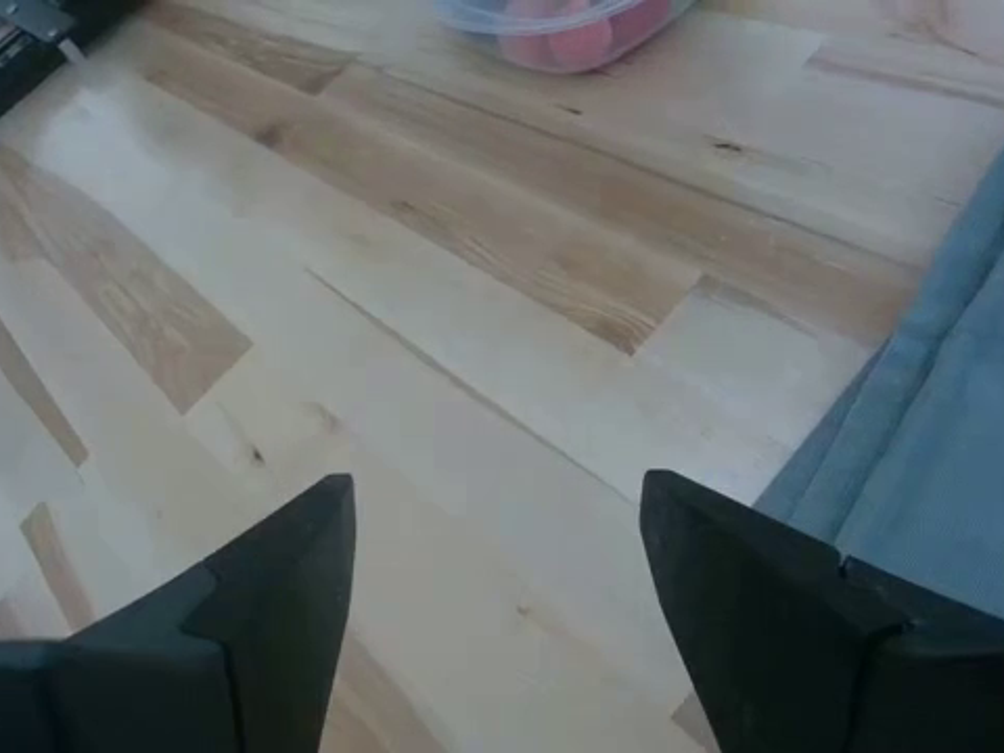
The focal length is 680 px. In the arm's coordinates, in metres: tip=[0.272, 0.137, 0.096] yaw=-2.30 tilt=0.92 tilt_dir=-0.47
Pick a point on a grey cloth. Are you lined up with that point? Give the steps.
Grey cloth: pixel (942, 477)
Where the gripper would land, going straight down: (593, 626)
Error right in the picture ≈ 0.099 m
Error up in the picture ≈ 0.031 m
Picture right, in the arm's axes = (cos(yaw), sin(yaw)) = (cos(-2.30), sin(-2.30)) = (-0.666, -0.746)
Picture up, in the arm's axes = (-sin(yaw), cos(yaw)) = (0.746, -0.666)
Move = error right × picture right + error up × picture up = 0.099 × (-0.666, -0.746) + 0.031 × (0.746, -0.666) = (-0.043, -0.095) m
Target = tip + move = (0.272, 0.137) + (-0.043, -0.095) = (0.229, 0.042) m
Distance to move = √((-0.043)² + (-0.095)²) = 0.104 m
Lined up (within 0.02 m)? 0.104 ≥ 0.02, so no
